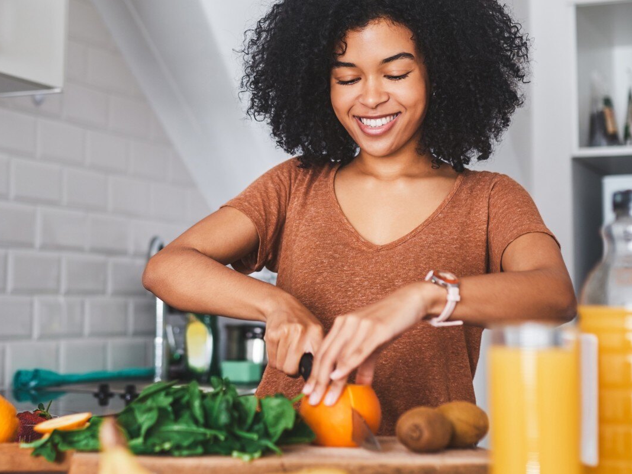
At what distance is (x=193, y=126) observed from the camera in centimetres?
287

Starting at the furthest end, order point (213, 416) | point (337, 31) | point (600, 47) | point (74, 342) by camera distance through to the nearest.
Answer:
point (600, 47)
point (74, 342)
point (337, 31)
point (213, 416)

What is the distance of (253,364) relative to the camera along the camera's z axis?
264 cm

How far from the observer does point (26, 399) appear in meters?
2.04

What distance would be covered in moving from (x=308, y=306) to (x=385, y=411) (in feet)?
0.67

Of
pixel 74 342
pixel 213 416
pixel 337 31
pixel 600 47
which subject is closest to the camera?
pixel 213 416

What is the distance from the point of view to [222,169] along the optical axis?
9.71ft

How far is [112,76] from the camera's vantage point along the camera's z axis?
2.62 metres

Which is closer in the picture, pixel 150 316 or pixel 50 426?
pixel 50 426

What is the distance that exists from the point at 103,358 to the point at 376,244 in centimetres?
131

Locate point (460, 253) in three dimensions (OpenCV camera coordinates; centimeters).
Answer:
(22, 2, 147)

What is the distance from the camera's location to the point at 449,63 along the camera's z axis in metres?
1.51

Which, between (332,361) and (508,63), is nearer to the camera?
(332,361)

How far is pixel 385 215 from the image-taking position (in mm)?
1527

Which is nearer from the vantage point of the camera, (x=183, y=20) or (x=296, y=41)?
(x=296, y=41)

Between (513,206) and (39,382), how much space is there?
1310mm

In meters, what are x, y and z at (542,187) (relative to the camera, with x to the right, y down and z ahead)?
(0.65, -0.14, 2.84)

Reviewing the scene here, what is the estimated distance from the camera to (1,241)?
2.23 m

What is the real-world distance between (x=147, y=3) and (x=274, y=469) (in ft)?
6.33

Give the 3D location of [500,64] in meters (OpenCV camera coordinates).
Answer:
(0.29, -0.28, 1.58)

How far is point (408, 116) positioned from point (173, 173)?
1.53m

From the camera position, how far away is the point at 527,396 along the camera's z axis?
2.39 feet

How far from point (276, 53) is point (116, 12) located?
1.17 meters
